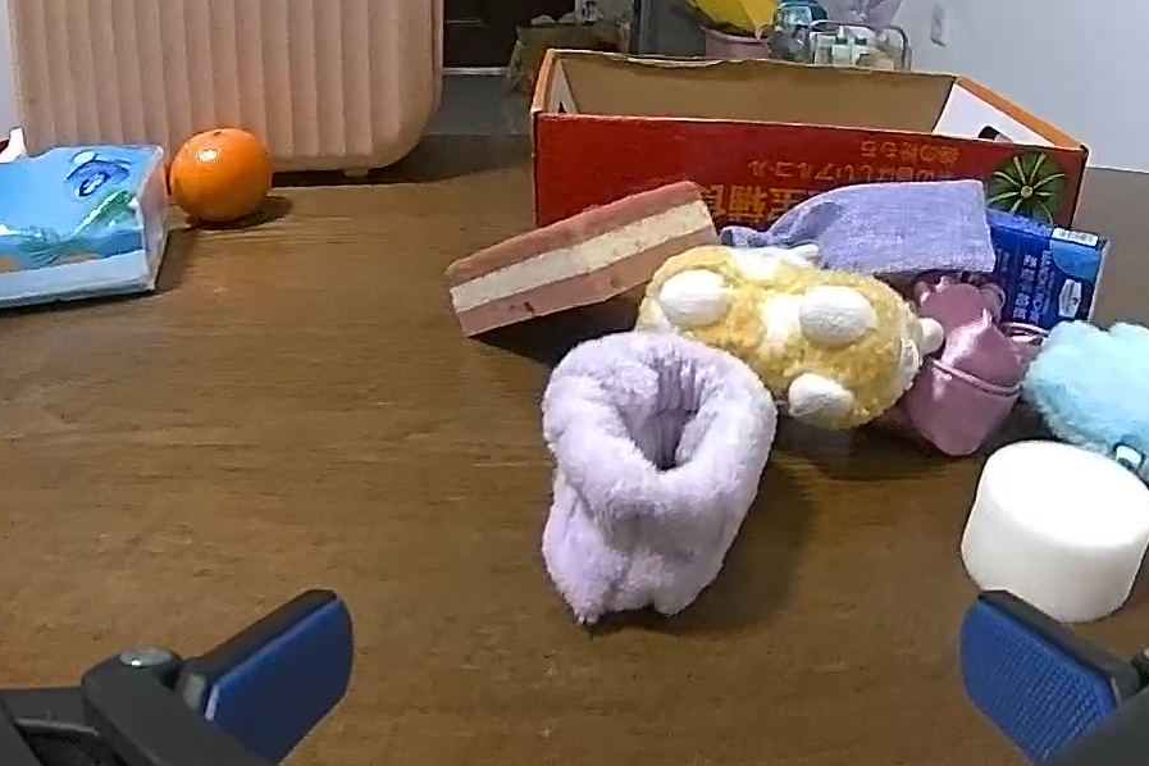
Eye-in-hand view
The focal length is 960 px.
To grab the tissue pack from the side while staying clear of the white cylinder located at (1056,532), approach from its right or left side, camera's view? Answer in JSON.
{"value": "left"}
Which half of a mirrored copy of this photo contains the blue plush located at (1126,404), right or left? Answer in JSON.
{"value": "left"}
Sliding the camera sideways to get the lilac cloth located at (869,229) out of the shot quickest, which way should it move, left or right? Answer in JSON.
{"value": "left"}
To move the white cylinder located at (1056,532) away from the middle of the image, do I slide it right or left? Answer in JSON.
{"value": "right"}
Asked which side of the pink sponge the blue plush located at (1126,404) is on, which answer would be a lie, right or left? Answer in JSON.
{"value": "left"}
